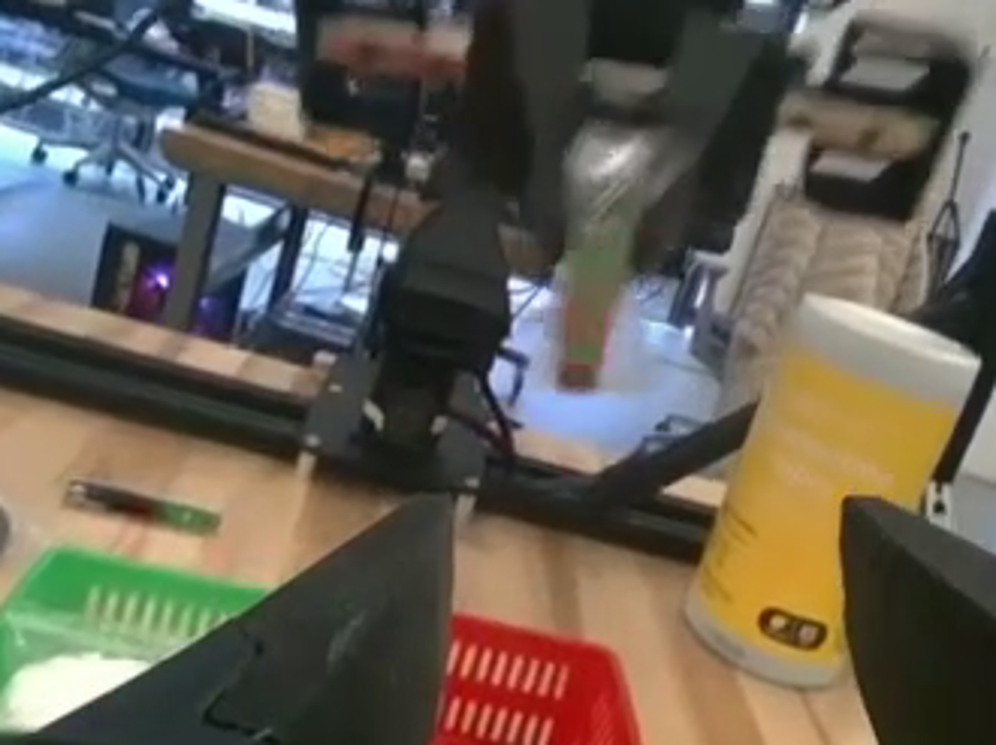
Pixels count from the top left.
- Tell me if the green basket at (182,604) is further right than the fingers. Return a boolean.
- False
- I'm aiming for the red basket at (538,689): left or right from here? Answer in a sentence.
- Relative to my fingers, the red basket at (538,689) is on my left.
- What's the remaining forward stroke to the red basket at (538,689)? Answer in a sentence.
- Along where the gripper points, the separation between its tips and the red basket at (538,689) is 26.2 cm.
